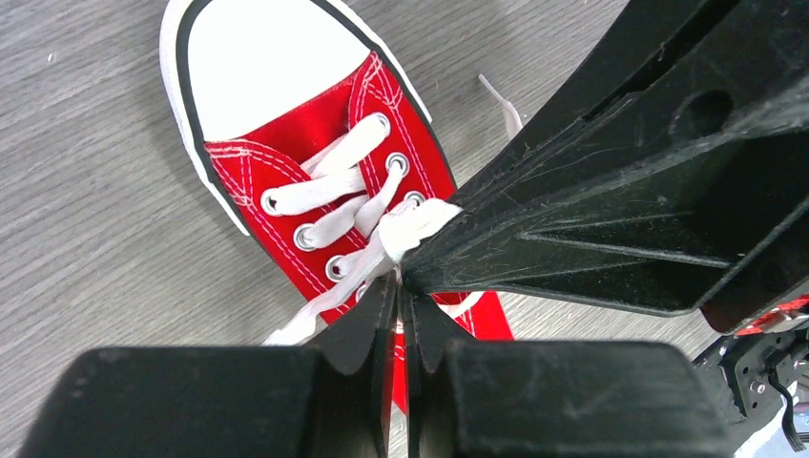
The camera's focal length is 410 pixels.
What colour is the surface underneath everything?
Grey, with a wood-grain look

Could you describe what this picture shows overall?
A red canvas shoe with a white toe and white laces sits on a grey, wood-grain surface. Black gripper fingers reach in from the bottom and from the right, meeting at the laces. Some cables and mechanical parts are visible at the lower right edge.

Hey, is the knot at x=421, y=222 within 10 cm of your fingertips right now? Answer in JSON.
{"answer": true}

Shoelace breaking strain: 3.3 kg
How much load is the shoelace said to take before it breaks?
The shoelace's breaking strain is given as 3.3 kg.

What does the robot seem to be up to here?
It seems to be handling or tying the laces of a shoe.

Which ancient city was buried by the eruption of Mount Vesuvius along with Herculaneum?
Pompeii

